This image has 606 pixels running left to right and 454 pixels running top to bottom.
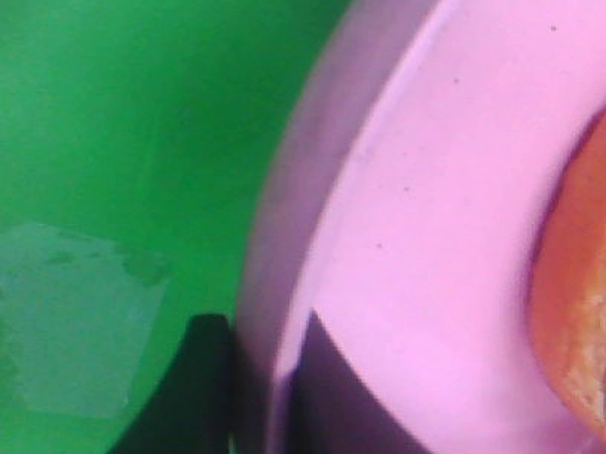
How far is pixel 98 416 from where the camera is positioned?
258 millimetres

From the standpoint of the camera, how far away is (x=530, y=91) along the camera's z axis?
0.146m

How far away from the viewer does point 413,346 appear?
0.500 feet

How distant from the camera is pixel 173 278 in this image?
25.3 cm

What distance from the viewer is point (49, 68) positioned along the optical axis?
0.198m

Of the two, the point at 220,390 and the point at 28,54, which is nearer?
the point at 220,390

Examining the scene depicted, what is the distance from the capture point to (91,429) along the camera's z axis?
0.259 metres

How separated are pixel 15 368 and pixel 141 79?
10.0cm

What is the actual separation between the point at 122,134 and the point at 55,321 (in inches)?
2.52

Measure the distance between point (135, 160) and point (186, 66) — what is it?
3.3 cm

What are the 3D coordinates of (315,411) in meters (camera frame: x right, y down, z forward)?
(0.001, 0.021, 0.089)

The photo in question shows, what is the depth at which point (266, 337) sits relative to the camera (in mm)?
98

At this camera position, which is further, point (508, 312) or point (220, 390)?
point (508, 312)

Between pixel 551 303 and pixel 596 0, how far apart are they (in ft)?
0.213

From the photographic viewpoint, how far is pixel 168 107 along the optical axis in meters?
0.224

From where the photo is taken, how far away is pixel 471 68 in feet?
0.435

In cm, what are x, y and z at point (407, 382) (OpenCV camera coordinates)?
(2.1, 3.1, 15.3)

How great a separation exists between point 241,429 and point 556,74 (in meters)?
0.095

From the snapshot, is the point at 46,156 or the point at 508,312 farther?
the point at 46,156

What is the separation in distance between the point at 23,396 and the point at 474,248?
157 mm

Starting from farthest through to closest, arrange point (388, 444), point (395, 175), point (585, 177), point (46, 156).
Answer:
1. point (46, 156)
2. point (585, 177)
3. point (395, 175)
4. point (388, 444)

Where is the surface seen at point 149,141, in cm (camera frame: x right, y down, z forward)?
(-4.8, -2.6, 22.6)

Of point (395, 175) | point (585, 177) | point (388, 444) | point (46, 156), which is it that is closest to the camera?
point (388, 444)
